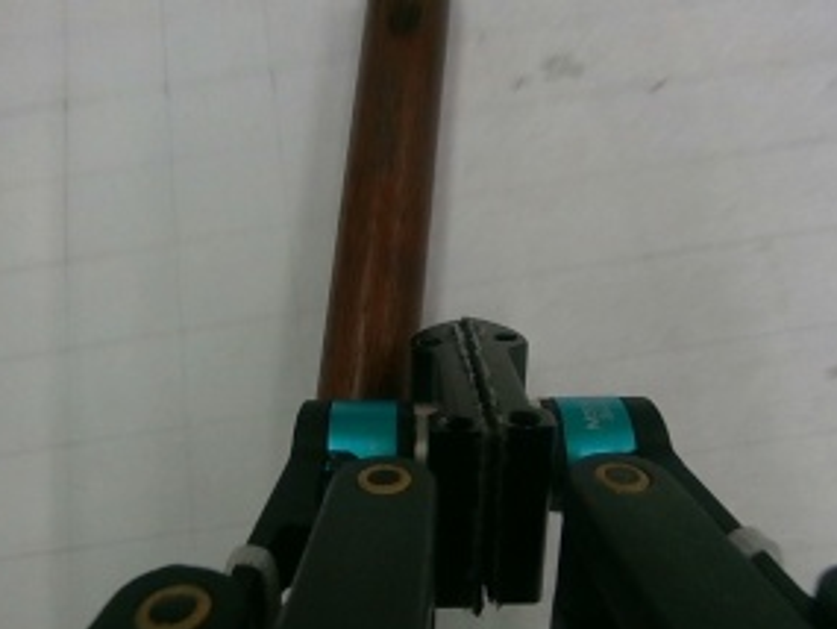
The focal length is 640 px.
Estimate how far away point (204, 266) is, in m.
0.133
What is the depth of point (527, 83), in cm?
13.9
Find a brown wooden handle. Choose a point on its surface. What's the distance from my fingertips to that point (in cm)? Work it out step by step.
Where the fingertips would meet: pixel (446, 389), depth ≈ 11.2 cm
Brown wooden handle: pixel (389, 171), depth ≈ 11.7 cm
Ahead = object depth − fingertip depth = 11.7 − 11.2 = 0.5 cm
Right of the fingertips ≈ -1.0 cm
Down from the fingertips ≈ -3.9 cm
Straight-line distance = √(ahead² + right² + down²) = √(0.5² + (-1.0)² + (-3.9)²) = 4.1 cm
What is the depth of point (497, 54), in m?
0.141
